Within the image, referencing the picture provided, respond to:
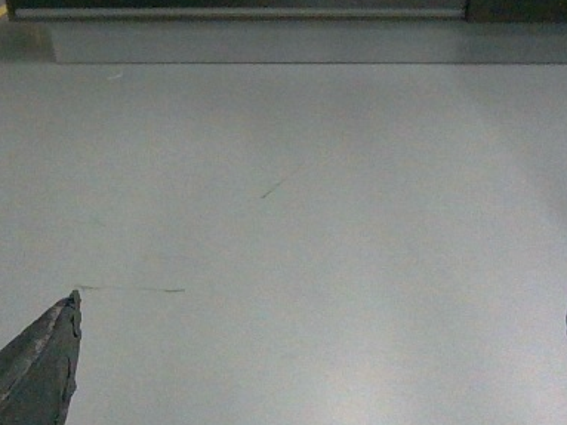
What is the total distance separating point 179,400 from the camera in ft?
2.658

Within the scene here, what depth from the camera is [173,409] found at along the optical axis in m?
0.799

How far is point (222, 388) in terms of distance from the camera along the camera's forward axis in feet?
2.720

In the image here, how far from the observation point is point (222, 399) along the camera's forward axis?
2.674 ft

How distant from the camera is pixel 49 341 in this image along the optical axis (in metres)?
0.087

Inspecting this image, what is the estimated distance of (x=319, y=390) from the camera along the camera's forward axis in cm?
83.2

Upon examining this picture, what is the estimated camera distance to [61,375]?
0.093m

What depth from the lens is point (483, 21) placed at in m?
1.694

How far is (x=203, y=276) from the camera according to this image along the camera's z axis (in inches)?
40.14
